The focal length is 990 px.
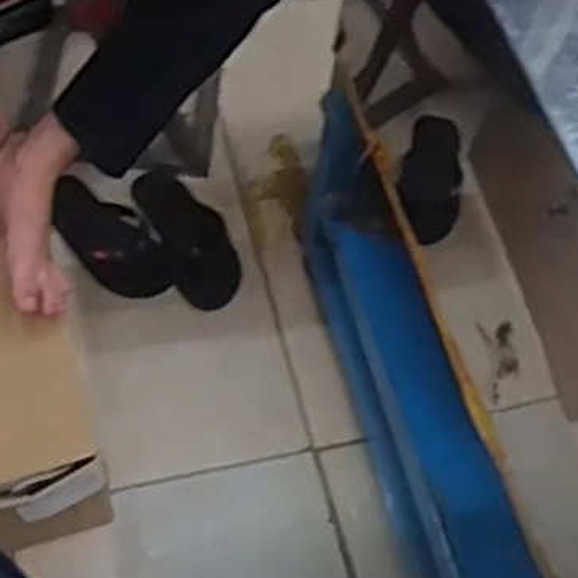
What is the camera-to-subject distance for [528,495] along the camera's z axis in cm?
138.0

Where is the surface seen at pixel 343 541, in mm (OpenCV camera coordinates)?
(66, 310, 1258)

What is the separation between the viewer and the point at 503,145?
1.589 m

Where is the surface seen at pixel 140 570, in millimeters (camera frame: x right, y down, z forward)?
(-181, 340, 1223)

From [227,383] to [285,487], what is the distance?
0.160 meters

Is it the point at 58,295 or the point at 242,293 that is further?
the point at 242,293

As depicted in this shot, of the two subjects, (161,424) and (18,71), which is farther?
(18,71)

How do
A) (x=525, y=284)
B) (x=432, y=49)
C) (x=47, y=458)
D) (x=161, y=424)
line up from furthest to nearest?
(x=432, y=49) > (x=525, y=284) > (x=161, y=424) > (x=47, y=458)

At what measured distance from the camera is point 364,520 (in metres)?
1.269

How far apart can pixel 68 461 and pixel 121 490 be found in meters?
0.213

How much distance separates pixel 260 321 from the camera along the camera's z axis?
140.1 centimetres

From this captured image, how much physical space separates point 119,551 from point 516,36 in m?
0.806

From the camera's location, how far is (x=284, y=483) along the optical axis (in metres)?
1.293

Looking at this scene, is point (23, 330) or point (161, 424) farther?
point (161, 424)

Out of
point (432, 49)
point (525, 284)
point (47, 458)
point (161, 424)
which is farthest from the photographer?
point (432, 49)

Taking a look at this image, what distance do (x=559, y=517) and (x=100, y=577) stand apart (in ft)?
1.964

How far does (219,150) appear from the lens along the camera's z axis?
1511mm

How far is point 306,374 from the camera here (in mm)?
1372

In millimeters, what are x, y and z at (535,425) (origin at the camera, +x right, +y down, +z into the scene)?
(337, 186, 1407)

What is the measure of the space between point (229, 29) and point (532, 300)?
2.291ft

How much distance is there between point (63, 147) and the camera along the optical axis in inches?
43.36

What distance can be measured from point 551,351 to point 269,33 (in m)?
0.640

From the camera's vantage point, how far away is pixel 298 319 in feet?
4.631
